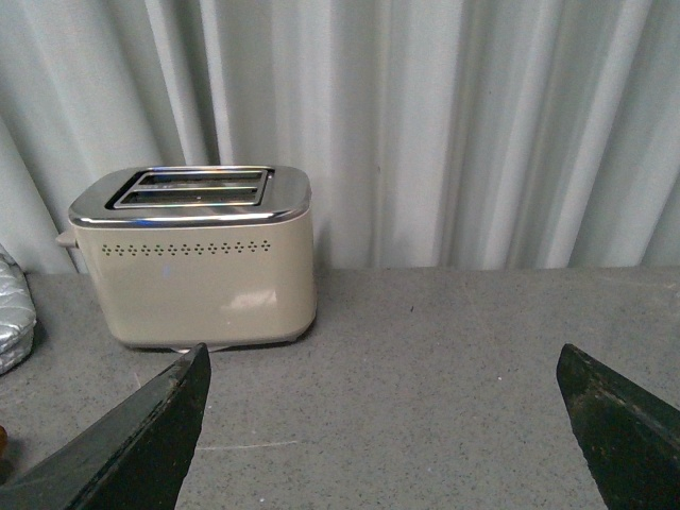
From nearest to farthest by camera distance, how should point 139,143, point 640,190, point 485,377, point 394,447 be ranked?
point 394,447
point 485,377
point 139,143
point 640,190

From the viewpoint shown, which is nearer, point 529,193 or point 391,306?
point 391,306

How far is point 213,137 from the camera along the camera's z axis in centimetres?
60.7

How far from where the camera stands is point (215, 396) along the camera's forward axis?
44.9 cm

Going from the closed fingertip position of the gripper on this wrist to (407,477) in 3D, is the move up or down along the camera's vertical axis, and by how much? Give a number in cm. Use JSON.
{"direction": "down", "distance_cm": 16.8}

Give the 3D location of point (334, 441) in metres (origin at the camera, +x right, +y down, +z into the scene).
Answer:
(-0.006, 0.172, 0.401)

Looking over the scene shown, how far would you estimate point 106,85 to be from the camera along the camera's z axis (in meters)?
0.519

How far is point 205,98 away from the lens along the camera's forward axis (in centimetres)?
57.8

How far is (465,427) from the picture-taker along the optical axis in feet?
1.358

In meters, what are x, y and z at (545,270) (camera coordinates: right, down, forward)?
(0.328, 0.016, 0.674)

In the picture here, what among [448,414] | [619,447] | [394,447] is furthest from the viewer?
[448,414]

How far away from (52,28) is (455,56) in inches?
18.54

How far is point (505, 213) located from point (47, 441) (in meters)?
0.630

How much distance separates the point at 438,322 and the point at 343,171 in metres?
0.250

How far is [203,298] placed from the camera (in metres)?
0.460

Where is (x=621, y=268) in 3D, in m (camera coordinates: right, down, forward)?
(0.454, 0.013, 0.679)

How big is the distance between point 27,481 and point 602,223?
2.525ft

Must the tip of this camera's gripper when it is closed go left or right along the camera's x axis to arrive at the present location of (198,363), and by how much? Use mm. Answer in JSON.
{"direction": "left", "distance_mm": 39}

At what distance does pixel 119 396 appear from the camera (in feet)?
1.473

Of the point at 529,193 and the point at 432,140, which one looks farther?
the point at 529,193

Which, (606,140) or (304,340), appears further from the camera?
(606,140)

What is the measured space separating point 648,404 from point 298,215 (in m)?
0.381

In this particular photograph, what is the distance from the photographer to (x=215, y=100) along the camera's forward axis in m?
0.558

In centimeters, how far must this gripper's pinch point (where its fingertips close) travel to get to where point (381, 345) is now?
42.7

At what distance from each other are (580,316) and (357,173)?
36.9 centimetres

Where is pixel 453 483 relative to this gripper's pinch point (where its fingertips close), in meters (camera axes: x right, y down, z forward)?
(0.090, 0.172, 0.264)

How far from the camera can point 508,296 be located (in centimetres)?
61.1
